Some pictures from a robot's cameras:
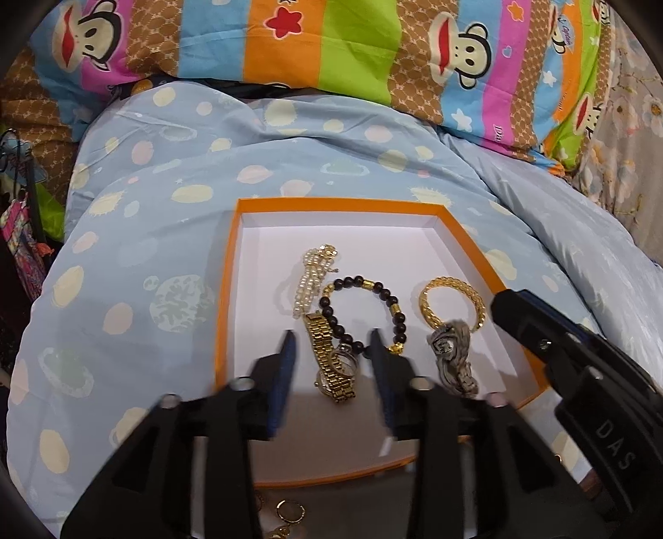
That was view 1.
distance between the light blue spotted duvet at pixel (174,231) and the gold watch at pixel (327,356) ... 178 mm
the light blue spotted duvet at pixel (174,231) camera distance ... 205 mm
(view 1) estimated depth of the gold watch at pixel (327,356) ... 145 mm
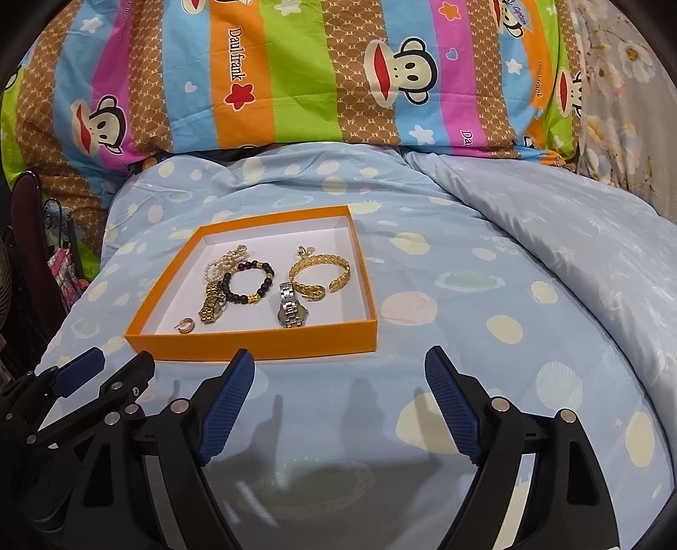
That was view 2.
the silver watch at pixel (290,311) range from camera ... 208 mm
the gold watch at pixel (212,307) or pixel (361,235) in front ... the gold watch at pixel (212,307)
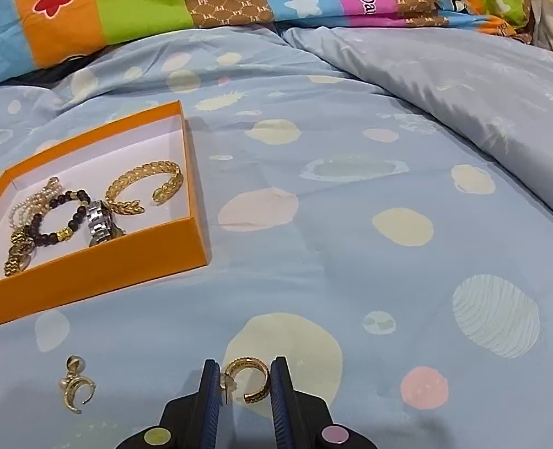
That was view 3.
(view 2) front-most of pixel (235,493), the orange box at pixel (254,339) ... pixel (235,493)
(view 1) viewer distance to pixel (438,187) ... 352 mm
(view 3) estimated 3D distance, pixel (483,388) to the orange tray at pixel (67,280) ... 200 mm
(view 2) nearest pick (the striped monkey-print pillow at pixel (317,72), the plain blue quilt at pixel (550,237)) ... the plain blue quilt
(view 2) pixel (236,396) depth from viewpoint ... 88 mm
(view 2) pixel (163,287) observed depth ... 232 mm
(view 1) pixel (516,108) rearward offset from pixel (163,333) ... 336 mm
